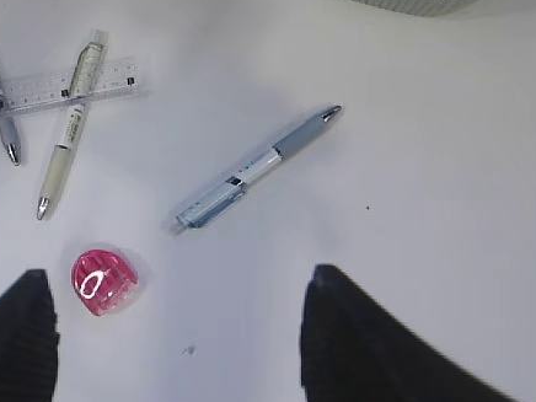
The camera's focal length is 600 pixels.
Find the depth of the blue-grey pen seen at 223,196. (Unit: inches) 16.3 inches
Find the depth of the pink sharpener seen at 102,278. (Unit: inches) 15.8 inches
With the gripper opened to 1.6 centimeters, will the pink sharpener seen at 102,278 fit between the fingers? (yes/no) No
